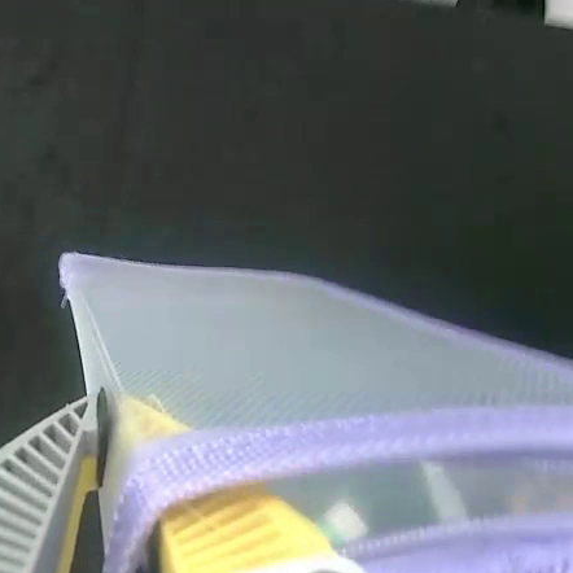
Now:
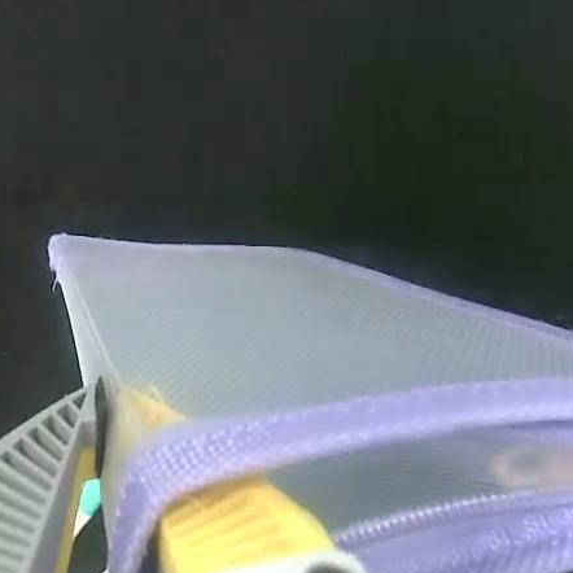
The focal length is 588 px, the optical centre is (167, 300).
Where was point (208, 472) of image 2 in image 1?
moved
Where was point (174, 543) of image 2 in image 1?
on the gripper
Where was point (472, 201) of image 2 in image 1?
out of view
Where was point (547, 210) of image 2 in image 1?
out of view
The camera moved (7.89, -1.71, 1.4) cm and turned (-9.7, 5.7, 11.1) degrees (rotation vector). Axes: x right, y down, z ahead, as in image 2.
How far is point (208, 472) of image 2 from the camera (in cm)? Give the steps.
Match in image 1: it moved, so can't triangulate
Depth ≈ 9.7 cm
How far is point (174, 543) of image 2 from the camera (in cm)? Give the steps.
Match in image 1: it moves with the camera, so can't triangulate
Depth ≈ 8.7 cm
